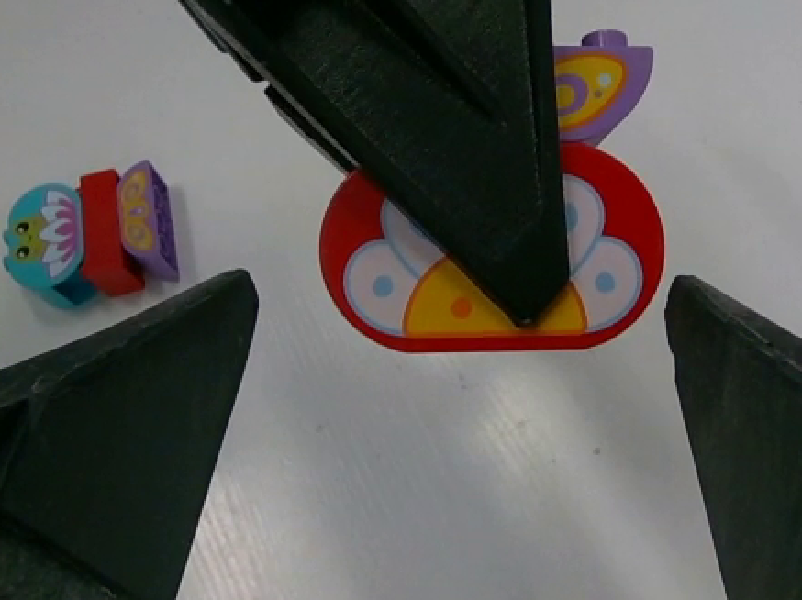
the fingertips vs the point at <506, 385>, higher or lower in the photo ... Higher.
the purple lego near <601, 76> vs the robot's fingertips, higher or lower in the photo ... Higher.
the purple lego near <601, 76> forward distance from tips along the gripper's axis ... 26 mm.
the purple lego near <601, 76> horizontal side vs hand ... Right.
